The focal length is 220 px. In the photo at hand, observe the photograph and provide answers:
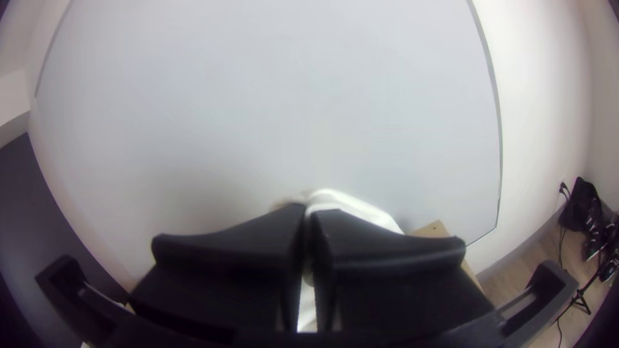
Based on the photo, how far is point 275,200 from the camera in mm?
548

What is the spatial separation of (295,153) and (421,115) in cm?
30.5

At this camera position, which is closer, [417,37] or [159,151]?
[417,37]

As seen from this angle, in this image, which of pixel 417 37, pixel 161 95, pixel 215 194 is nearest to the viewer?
pixel 417 37

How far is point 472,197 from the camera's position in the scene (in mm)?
549

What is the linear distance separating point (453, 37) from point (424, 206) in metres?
0.458

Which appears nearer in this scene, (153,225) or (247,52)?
(247,52)

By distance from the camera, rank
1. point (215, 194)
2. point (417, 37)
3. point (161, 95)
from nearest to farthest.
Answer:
point (417, 37)
point (161, 95)
point (215, 194)

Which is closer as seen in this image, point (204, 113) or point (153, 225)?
point (204, 113)

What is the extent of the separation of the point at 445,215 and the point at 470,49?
0.485m

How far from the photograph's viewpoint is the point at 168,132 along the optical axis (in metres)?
0.489

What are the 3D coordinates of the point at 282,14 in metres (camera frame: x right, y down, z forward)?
(-0.057, -0.273, 0.393)

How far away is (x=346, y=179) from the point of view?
1.722 ft

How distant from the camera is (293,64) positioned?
0.431 metres

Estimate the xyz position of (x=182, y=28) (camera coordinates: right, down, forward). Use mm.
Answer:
(-298, -279, 400)

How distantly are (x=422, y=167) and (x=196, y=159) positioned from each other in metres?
0.574

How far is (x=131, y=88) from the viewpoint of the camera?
45.0 centimetres

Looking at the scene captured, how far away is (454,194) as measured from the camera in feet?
1.784

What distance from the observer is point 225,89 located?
452mm

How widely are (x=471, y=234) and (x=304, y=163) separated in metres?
0.679

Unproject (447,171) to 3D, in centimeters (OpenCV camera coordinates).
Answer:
(37.2, 6.4, 51.5)

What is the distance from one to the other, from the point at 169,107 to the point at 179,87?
61mm

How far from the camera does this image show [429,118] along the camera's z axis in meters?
0.465
